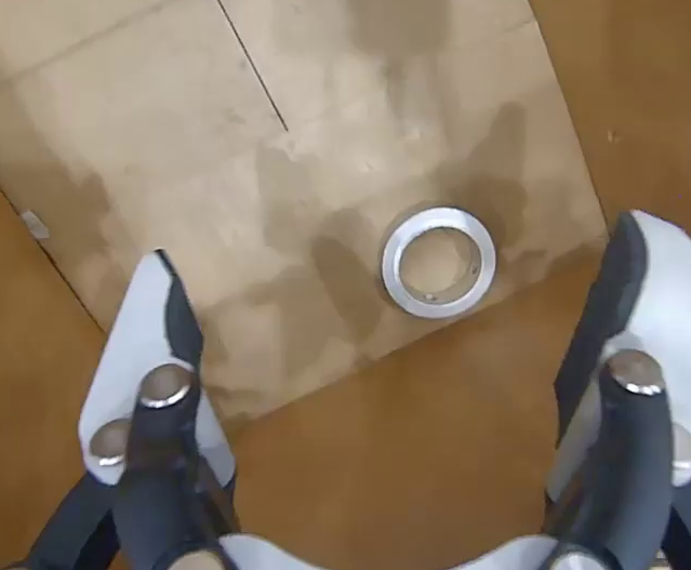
(1) Pixel (497,533) nearer to the lens than pixel (461,26)?
[a] Yes
[b] No
Solution: [a]
(2) Quick one: depth of pixel (113,432)?
[a] 9.0 centimeters
[b] 16.0 centimeters
[c] 28.5 centimeters
[d] 50.8 centimeters
Solution: [a]
(3) Pixel (271,226) vs pixel (101,427): is the first one nearer the camera?
[a] No
[b] Yes
Solution: [a]
(4) Give me the range from the camera to pixel (351,415).
[a] 43.1 centimeters
[b] 79.2 centimeters
[c] 23.4 centimeters
[d] 12.7 centimeters
Solution: [c]
(5) Tell me the distance from the viewpoint to pixel (488,539).
[a] 15.8 centimeters
[b] 28.9 centimeters
[c] 8.6 centimeters
Solution: [a]
(6) If you measured straight from pixel (101,427) to pixel (497,533) with a ruler, what would you get?
[a] 28.4 centimeters
[b] 18.2 centimeters
[c] 11.7 centimeters
Solution: [c]
